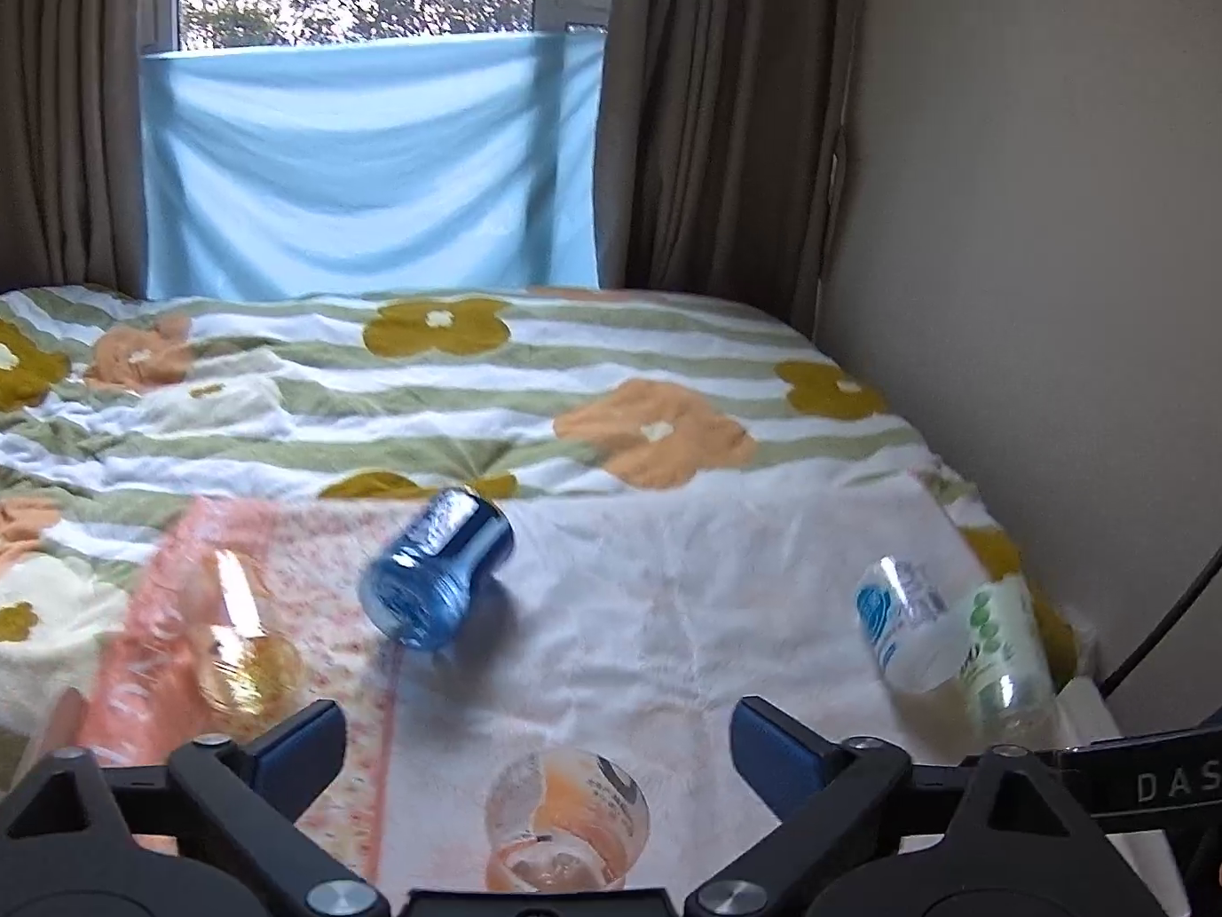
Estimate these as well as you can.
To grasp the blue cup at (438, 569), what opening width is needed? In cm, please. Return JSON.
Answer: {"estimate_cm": 5.6}
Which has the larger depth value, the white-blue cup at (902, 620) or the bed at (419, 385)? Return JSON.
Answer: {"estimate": "bed"}
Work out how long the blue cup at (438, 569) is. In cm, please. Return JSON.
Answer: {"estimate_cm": 10.0}
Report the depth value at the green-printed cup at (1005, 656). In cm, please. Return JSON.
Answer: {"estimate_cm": 32.1}
